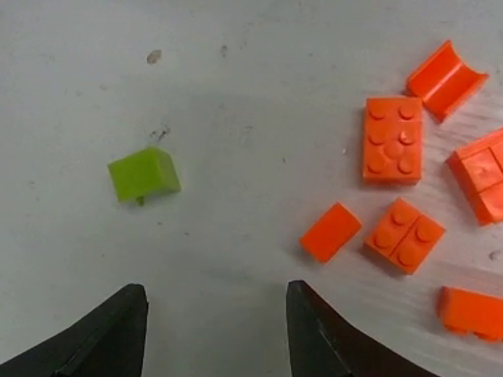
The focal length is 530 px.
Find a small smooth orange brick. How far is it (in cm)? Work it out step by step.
Location: (335, 228)
Edges: (309, 253), (349, 213)
Apparent span = sqrt((349 - 309)^2 + (253 - 213)^2) = 57 px
Physical span ≈ 1.6 cm
Depth = focal length * physical span / apparent span = 530 * 1.6 / 57 = 14.9 cm
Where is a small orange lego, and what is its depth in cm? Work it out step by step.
Location: (407, 234)
Edges: (380, 219), (428, 252)
Apparent span = sqrt((428 - 380)^2 + (252 - 219)^2) = 58 px
Physical span ≈ 1.6 cm
Depth = focal length * physical span / apparent span = 530 * 1.6 / 58 = 14.6 cm
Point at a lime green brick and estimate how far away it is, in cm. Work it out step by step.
Location: (142, 175)
Edges: (114, 184), (172, 166)
Apparent span = sqrt((172 - 114)^2 + (184 - 166)^2) = 61 px
Physical span ≈ 1.9 cm
Depth = focal length * physical span / apparent span = 530 * 1.9 / 61 = 16.5 cm
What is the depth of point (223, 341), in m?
0.167
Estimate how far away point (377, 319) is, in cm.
15.6
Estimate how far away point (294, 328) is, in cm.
13.1
